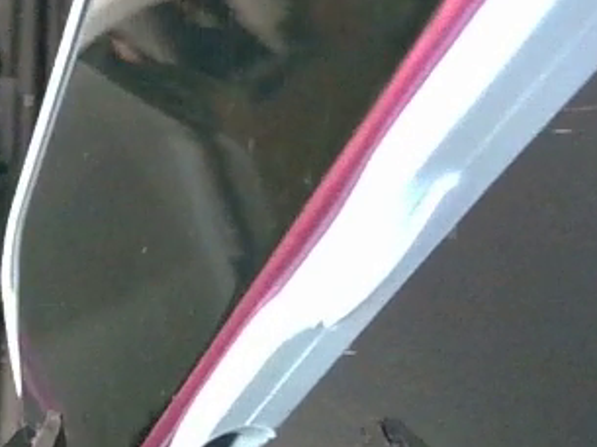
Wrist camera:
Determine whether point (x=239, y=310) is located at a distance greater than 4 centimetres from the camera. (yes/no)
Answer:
Yes
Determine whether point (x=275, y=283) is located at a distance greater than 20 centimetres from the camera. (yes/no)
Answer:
No
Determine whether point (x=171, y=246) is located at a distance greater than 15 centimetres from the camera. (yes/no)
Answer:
No
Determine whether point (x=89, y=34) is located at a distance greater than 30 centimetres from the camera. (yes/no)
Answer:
No
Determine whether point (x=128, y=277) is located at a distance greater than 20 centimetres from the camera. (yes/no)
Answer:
No
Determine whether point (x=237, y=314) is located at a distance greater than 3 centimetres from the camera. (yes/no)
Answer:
Yes
